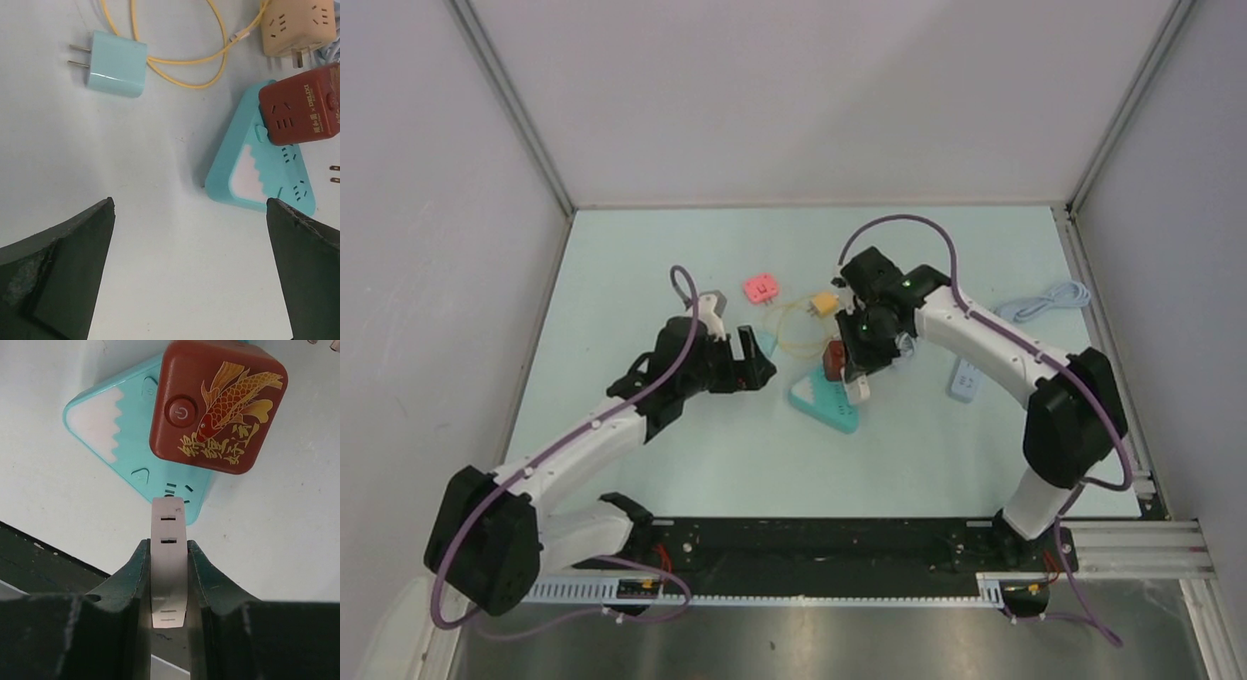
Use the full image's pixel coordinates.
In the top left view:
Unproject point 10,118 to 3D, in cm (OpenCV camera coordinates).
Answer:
(-11.6, -3.8, 21.2)

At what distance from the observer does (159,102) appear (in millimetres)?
255

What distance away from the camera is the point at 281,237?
11.9cm

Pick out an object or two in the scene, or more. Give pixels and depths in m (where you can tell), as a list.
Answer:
- teal charger [116, 65]: 0.215 m
- tan cube adapter [298, 24]: 0.252 m
- yellow cable [174, 80]
- table [35, 156]: 0.217 m

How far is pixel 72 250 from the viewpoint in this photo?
0.336 ft

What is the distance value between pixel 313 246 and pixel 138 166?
7.00 inches

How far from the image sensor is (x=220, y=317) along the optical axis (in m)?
0.274

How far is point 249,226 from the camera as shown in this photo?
290 mm

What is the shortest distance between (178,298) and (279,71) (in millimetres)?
267

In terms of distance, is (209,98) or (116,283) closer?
(116,283)

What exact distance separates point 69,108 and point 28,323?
0.179 meters

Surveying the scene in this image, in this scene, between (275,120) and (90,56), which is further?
(275,120)

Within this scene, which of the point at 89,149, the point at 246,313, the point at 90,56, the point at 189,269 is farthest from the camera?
the point at 246,313

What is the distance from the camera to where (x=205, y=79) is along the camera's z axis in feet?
0.897

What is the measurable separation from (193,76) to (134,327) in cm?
23.6

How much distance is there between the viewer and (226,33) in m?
0.283

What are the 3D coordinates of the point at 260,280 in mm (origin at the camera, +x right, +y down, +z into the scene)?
(99, 122, 294)

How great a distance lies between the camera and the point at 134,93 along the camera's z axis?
0.229m
